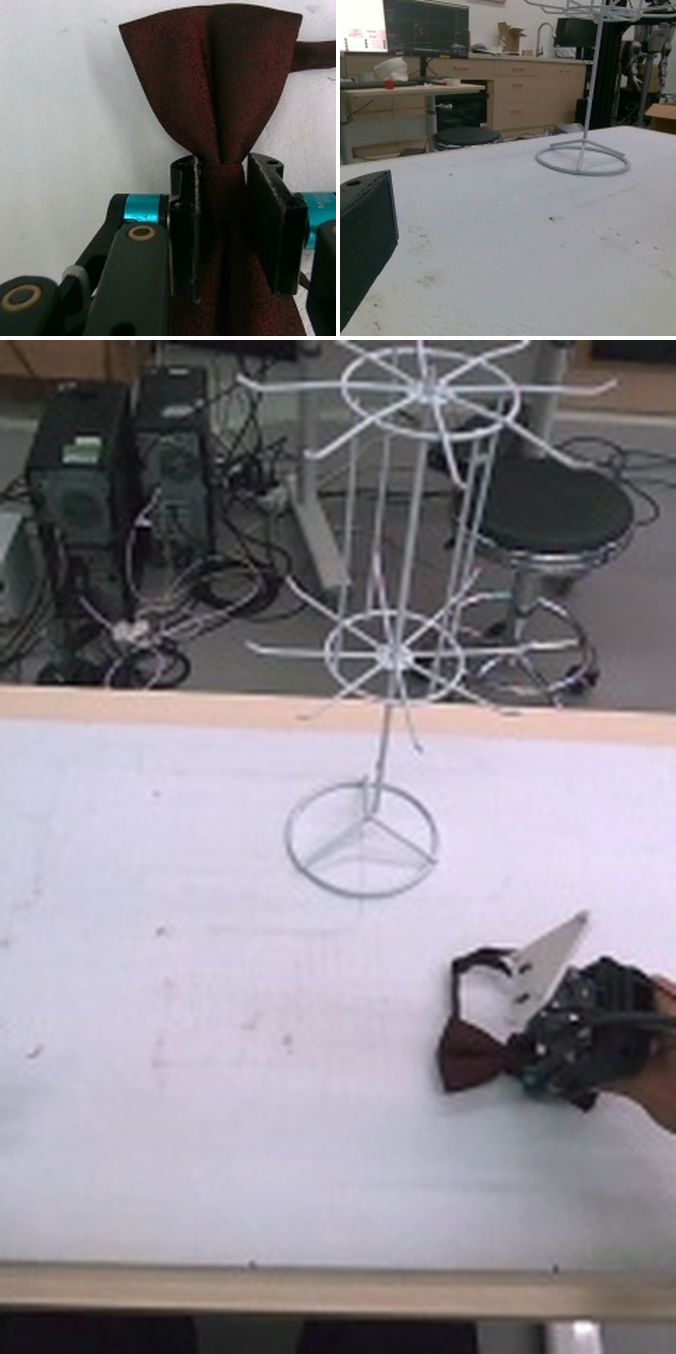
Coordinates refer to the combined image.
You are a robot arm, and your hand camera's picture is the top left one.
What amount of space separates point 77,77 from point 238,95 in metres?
0.06

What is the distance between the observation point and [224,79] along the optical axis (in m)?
0.09

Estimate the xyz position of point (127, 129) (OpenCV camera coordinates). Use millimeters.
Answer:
(-15, -14, 119)

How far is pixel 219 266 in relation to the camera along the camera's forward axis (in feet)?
0.31

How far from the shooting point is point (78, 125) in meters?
0.12

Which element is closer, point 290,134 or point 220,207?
point 220,207

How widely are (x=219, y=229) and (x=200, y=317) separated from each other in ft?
0.09

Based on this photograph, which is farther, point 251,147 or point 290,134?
point 290,134

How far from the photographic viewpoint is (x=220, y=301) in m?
0.10

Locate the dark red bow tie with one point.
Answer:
[214, 61]

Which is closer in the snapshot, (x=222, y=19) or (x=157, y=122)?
(x=222, y=19)

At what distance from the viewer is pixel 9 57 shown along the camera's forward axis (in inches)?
4.73

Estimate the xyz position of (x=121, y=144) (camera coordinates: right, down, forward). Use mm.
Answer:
(-17, -9, 119)

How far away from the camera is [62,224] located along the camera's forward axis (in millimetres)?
117

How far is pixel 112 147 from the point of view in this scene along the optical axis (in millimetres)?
119

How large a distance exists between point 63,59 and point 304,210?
99 millimetres

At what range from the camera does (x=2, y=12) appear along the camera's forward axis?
0.12 metres
